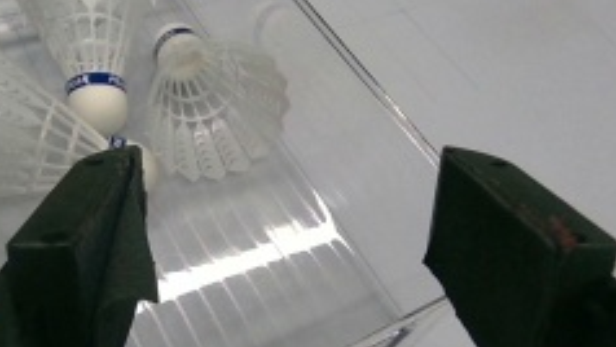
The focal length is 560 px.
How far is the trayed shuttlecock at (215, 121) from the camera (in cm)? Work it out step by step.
True size ≈ 5.9 cm
Edges: (208, 177), (225, 43)
Apparent size = √((225 − 208)² + (177 − 43)²) = 135 px
Distance from the camera = focal length × true size ÷ apparent size = 560 × 5.9 ÷ 135 = 24.5 cm
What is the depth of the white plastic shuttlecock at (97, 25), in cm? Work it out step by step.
True size ≈ 5.0 cm
Edges: (50, 49), (147, 0)
Apparent size = √((147 − 50)² + (49 − 0)²) = 109 px
Distance from the camera = focal length × true size ÷ apparent size = 560 × 5.0 ÷ 109 = 25.7 cm
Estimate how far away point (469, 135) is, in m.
0.30
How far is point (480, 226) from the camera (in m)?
0.10
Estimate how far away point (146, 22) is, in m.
0.30
